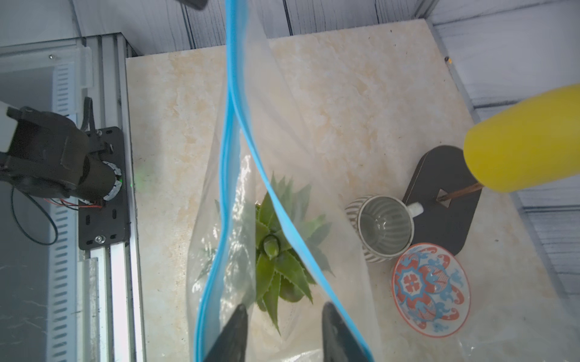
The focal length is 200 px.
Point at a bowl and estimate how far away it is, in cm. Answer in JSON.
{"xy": [430, 284], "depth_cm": 33.0}
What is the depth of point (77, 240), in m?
0.326
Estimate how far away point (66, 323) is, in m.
0.299
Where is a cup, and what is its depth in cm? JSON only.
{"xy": [379, 215], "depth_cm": 33.5}
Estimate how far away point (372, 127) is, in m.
0.415
